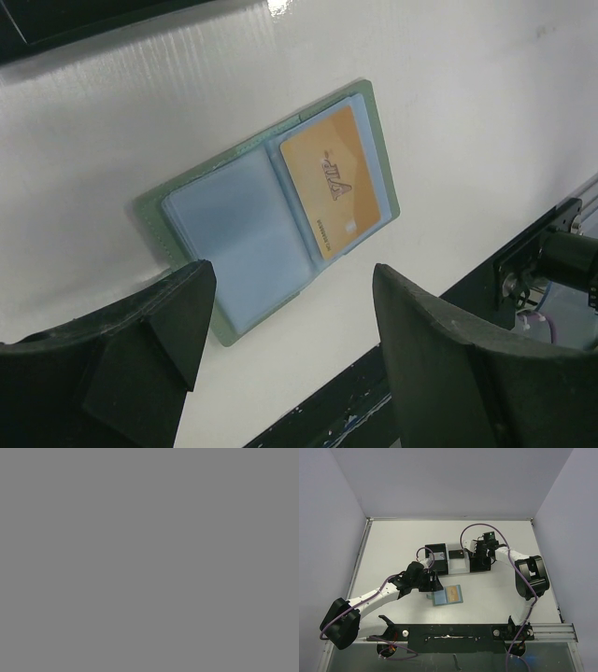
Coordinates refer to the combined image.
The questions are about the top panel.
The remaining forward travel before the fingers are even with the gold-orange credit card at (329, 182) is 8.3 cm.
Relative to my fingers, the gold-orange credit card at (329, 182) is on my right.
